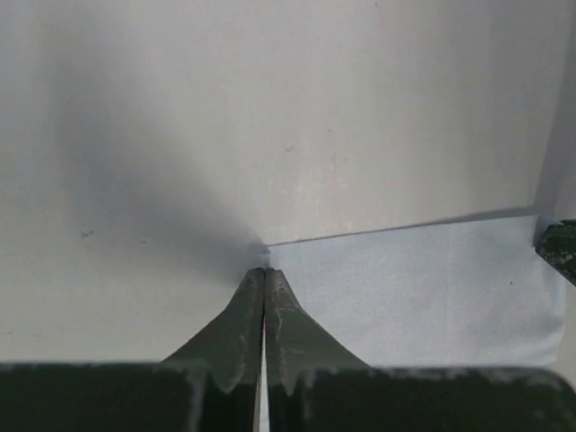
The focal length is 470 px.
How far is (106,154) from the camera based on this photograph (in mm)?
130

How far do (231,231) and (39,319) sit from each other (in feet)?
0.20

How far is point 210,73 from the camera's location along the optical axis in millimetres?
133

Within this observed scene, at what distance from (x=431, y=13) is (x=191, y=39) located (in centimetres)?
7.6

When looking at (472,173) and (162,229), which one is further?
(472,173)

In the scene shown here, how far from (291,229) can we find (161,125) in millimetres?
52

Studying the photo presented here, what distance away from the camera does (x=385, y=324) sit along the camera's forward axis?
0.560 feet

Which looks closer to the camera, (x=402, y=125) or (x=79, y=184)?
(x=79, y=184)

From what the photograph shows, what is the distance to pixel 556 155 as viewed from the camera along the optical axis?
17.5cm

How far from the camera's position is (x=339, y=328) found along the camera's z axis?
0.17 metres

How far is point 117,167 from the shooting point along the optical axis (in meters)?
0.13

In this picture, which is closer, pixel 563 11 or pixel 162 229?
pixel 162 229

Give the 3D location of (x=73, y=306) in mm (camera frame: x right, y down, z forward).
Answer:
(-64, 27, 137)

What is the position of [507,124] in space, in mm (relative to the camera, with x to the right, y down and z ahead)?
(77, -32, 166)

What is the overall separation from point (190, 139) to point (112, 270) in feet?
0.15

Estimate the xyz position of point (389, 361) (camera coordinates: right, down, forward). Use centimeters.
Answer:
(3.7, 5.4, 17.5)

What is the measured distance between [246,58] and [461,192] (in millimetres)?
88

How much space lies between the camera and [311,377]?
35 millimetres

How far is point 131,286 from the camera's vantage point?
0.460 feet

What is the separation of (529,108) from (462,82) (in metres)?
0.03

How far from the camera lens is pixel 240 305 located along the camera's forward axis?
10.8cm
